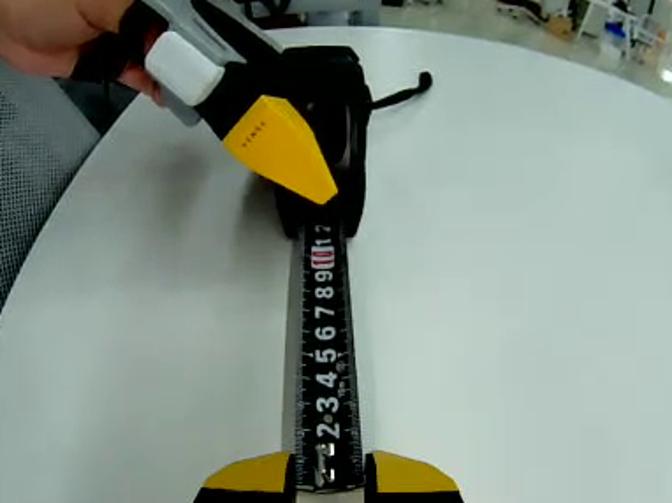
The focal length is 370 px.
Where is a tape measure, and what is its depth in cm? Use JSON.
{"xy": [329, 428], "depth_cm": 11.5}
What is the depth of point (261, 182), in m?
0.239
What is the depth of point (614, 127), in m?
0.308
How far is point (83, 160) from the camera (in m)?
0.276
